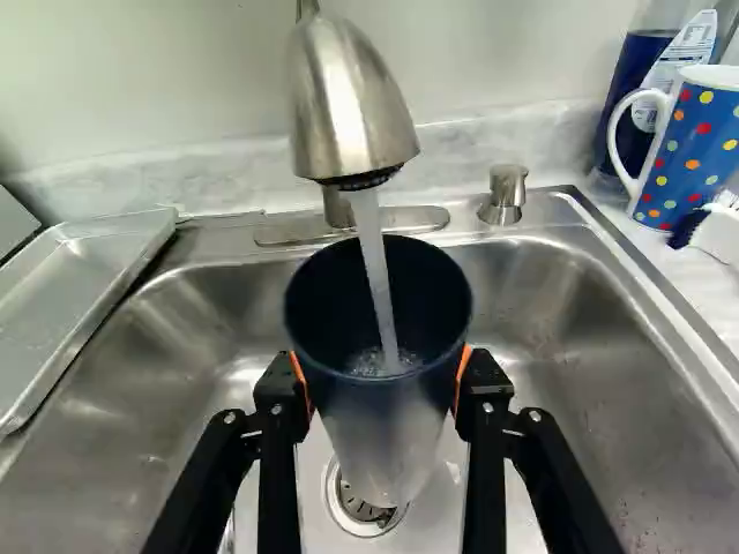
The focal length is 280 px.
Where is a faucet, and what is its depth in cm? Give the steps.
Location: (501, 207)
Opposite edges: (491, 191), (525, 199)
Span in pixels = √((525 - 491)² + (199 - 191)²) = 35 px
Real span ≈ 4.1 cm
Distance = focal length · real span / span in pixels = 280 · 4.1 / 35 = 32.8 cm
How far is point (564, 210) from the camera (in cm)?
36.1
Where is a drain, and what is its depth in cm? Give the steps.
Location: (363, 519)
Opposite edges: (324, 484), (393, 528)
Span in pixels = √((393 - 324)² + (528 - 484)²) = 82 px
Real span ≈ 9.8 cm
Distance = focal length · real span / span in pixels = 280 · 9.8 / 82 = 33.5 cm
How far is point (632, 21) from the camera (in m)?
0.295
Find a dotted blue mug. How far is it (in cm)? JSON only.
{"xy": [691, 161], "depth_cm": 25.6}
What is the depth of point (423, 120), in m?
0.365
